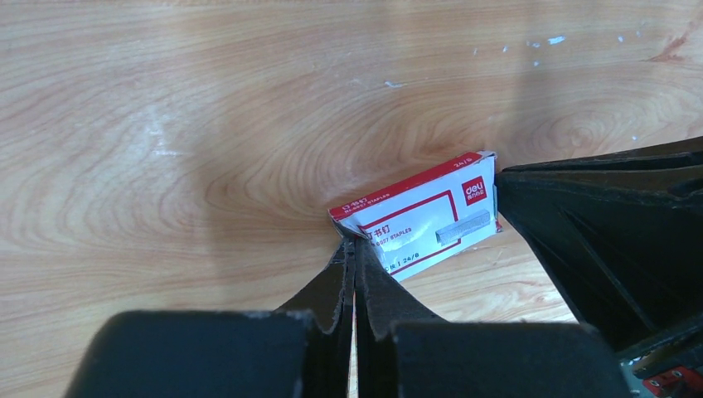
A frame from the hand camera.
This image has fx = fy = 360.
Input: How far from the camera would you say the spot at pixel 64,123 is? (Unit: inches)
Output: 4.2
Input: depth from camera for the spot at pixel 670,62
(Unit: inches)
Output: 7.1
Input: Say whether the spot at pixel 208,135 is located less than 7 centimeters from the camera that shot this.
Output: No.
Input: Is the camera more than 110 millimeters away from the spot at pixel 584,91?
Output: Yes.
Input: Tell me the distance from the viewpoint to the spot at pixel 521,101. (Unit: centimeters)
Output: 15.9
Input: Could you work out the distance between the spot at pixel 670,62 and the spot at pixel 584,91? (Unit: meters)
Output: 0.056
